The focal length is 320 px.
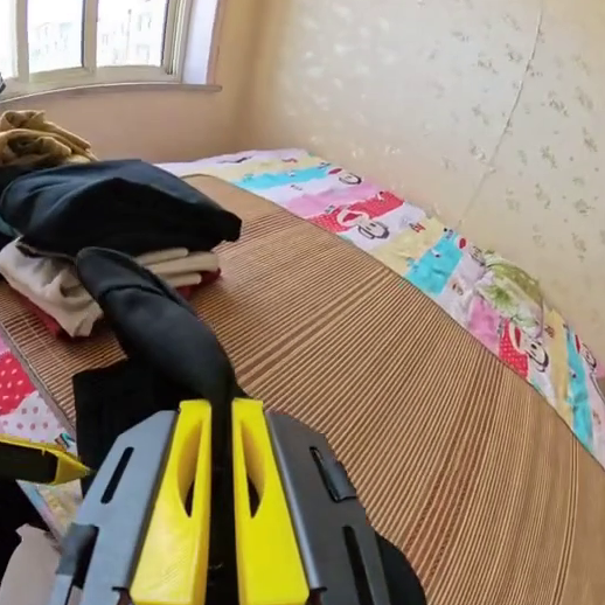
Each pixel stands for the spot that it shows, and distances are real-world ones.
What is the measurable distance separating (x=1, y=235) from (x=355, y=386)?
69.5 cm

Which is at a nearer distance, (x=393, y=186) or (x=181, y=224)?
(x=181, y=224)

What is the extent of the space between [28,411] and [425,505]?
611mm

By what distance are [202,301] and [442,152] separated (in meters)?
1.464

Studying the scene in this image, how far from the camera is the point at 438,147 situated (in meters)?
1.508

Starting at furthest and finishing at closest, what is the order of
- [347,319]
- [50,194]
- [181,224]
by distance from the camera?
[347,319], [181,224], [50,194]

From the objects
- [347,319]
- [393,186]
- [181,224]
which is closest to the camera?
[181,224]

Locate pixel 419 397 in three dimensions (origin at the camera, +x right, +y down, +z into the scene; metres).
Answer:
(0.234, 0.169, 0.608)

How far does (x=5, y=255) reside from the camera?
395 millimetres

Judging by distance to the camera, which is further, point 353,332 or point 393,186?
point 393,186

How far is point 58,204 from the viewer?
13.69 inches

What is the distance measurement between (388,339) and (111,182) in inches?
23.04

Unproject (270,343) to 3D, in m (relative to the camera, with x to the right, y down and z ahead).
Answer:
(-0.056, 0.072, 0.570)

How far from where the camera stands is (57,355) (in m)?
0.387

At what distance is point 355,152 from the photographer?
1710mm

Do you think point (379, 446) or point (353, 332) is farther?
point (353, 332)

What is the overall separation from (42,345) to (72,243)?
6.84 inches

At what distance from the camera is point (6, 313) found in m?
0.417

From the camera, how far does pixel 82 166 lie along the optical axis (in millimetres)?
444

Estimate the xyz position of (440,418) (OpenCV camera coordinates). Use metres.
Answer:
(0.276, 0.203, 0.587)

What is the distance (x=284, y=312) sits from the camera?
2.123 ft

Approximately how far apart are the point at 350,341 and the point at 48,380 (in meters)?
0.539

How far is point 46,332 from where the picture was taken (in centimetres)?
41.4
